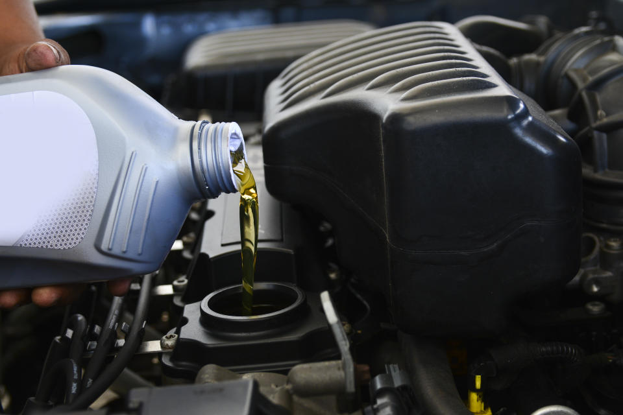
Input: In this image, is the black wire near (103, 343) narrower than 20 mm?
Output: yes
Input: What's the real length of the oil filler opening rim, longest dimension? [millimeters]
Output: 59 mm or so.
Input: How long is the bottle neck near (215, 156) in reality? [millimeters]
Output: Roughly 41 mm at its longest.
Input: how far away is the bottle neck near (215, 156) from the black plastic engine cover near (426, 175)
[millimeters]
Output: Approximately 117 mm.
